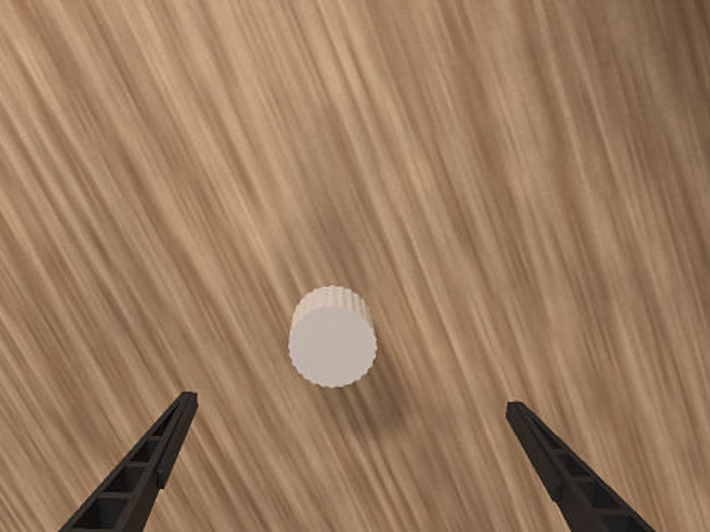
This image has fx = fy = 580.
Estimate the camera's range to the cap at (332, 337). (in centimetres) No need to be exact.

22

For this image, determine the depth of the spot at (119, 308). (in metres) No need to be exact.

0.24

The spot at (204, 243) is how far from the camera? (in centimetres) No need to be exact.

23

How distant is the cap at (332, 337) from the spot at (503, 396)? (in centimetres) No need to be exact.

9

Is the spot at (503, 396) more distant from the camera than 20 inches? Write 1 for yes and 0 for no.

0

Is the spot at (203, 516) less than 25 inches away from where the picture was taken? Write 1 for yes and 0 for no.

1

